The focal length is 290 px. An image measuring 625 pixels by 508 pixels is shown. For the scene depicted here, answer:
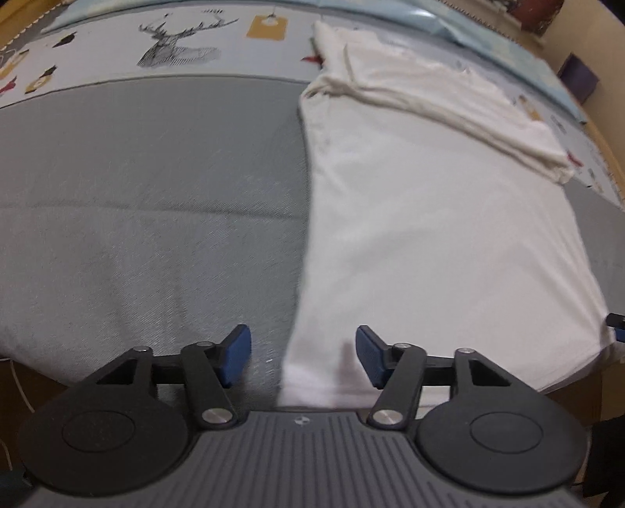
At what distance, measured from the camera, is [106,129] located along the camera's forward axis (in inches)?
9.30

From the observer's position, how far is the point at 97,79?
0.878 ft

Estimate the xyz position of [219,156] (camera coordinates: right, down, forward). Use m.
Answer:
(-0.077, -0.094, 0.243)

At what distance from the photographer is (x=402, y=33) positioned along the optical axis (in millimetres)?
476

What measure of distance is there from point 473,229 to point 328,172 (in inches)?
6.19

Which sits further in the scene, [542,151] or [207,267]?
[542,151]

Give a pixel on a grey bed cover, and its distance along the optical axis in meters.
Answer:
(156, 195), 0.217 meters

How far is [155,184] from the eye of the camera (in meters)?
0.221

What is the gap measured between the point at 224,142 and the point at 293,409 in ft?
0.758

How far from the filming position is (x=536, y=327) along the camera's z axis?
0.760ft

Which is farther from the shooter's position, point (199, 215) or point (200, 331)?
point (199, 215)

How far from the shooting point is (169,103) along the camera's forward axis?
0.262 metres

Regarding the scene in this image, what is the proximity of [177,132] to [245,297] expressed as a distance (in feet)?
0.589

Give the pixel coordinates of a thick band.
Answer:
[449,102]

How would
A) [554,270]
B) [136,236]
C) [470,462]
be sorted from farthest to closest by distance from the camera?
[554,270] → [136,236] → [470,462]

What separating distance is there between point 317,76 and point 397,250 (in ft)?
0.823

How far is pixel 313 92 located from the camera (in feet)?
0.995

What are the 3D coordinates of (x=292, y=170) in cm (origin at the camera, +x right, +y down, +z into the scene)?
(-1.1, -8.1, 25.0)

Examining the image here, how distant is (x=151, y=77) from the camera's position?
0.279 meters

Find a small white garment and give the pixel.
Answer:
(429, 234)
